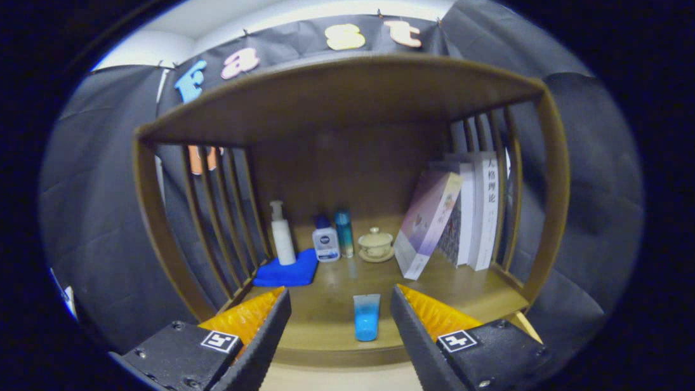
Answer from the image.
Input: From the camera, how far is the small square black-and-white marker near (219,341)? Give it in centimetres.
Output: 5.2
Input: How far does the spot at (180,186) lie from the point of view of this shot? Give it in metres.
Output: 0.823
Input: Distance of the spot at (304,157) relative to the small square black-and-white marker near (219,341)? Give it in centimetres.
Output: 50.6
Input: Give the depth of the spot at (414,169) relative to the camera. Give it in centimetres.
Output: 52.4
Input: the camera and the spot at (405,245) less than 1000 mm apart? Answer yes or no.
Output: yes
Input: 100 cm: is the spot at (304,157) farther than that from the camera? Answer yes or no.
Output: no
